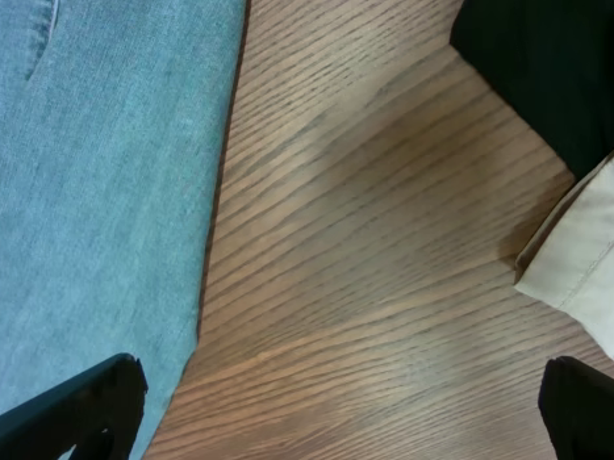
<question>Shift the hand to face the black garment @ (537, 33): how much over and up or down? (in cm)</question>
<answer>right 9.3 / up 6.9</answer>
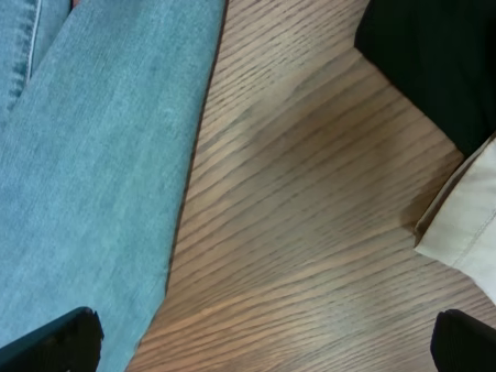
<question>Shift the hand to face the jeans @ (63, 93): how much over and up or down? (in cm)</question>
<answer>left 14.1 / up 3.5</answer>
